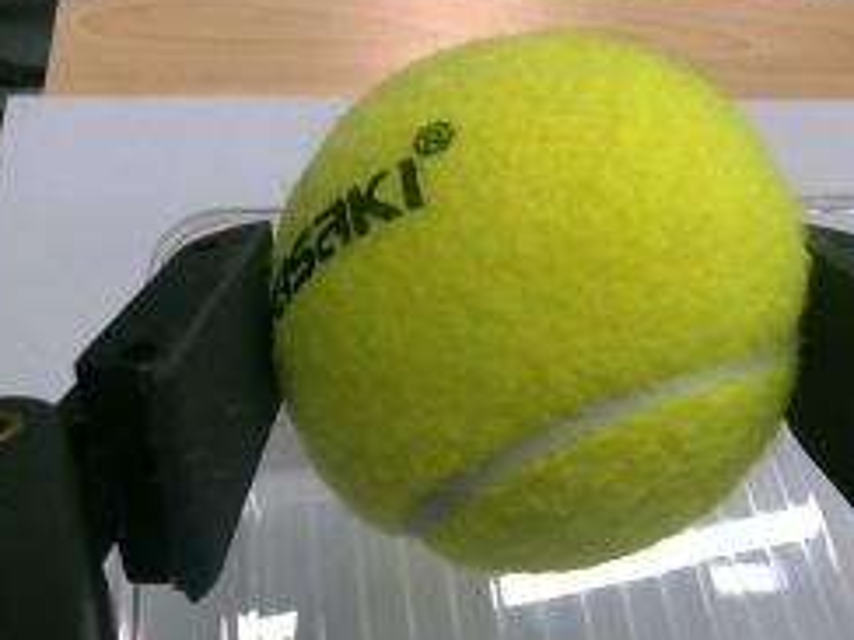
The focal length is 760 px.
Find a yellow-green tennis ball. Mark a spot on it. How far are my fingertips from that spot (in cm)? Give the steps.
Where the fingertips would meet: at (513, 310), depth ≈ 10.8 cm
Yellow-green tennis ball: at (544, 260), depth ≈ 6.3 cm
Ahead = object depth − fingertip depth = 6.3 − 10.8 = -4.5 cm
Right of the fingertips ≈ 0.1 cm
Down from the fingertips ≈ -0.2 cm
Total distance = √(ahead² + right² + down²) = √((-4.5)² + 0.1² + (-0.2)²) = 4.5 cm
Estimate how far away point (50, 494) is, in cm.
6.3
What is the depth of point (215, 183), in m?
0.232
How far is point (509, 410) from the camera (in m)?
0.065
